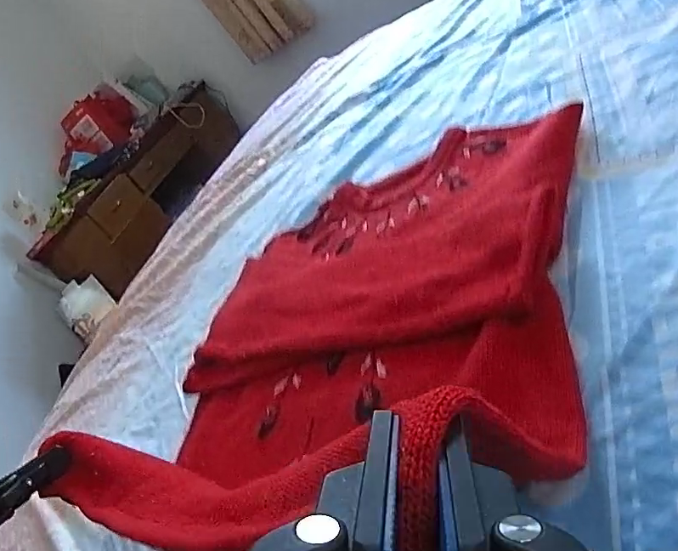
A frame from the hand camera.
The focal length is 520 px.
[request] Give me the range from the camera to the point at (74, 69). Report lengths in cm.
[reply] roughly 266.8 cm
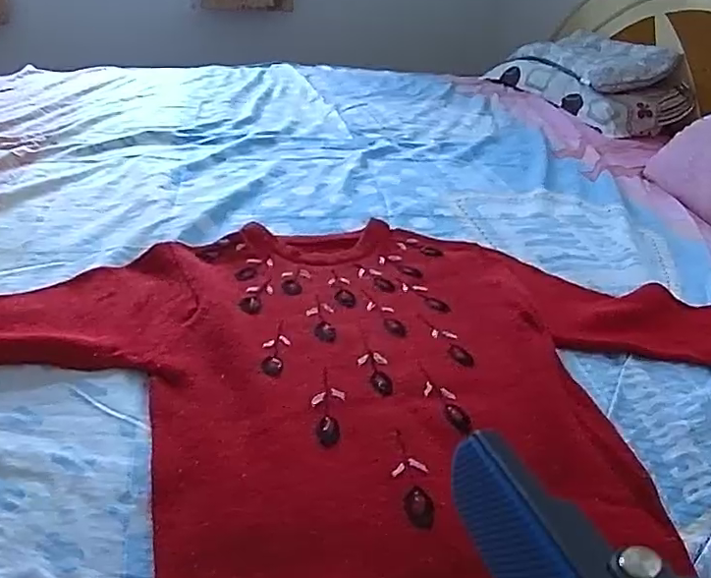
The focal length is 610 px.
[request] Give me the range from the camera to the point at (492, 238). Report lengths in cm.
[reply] roughly 72.9 cm
